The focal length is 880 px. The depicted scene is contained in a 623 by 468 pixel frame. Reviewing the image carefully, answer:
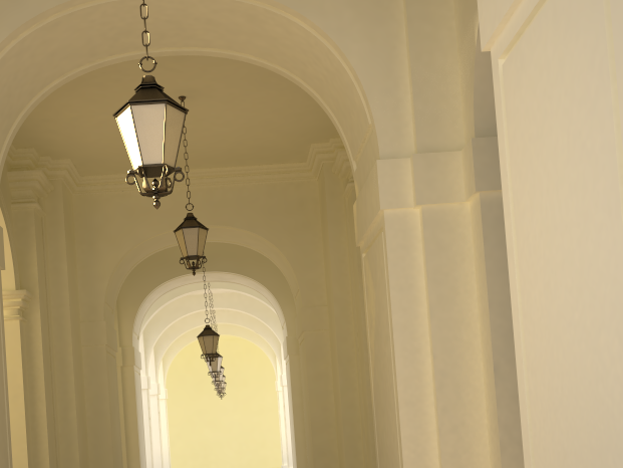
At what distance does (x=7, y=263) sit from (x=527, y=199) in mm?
10923

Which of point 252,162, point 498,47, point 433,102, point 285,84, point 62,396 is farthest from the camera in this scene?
point 252,162

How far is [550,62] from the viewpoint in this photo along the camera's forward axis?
3866 millimetres

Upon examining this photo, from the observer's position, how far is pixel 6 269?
44.2 ft

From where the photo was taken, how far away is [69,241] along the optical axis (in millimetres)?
15338

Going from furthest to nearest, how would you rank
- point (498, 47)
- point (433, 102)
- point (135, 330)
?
point (135, 330)
point (433, 102)
point (498, 47)

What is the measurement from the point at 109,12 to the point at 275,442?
115 feet

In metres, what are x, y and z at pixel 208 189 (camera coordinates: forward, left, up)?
(16.36, 1.89, 0.79)

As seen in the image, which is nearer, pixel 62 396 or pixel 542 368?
pixel 542 368

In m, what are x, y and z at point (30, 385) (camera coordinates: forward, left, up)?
(13.57, 4.47, -2.35)

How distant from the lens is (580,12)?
3.56m

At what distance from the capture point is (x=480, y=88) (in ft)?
24.5

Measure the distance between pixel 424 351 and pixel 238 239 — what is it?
32.9ft

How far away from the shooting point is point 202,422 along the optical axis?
41.3 metres

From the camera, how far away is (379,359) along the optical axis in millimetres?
8145

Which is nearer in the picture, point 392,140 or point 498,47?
point 498,47

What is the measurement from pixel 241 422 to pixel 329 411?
87.7ft

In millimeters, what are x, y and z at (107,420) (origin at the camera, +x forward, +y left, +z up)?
(15249, 3639, -3279)

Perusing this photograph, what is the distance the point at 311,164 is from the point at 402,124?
329 inches

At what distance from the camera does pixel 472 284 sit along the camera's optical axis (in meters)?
7.49

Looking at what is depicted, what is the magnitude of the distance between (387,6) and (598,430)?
17.8 ft

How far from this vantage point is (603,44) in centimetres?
336

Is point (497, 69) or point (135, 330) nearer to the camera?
point (497, 69)
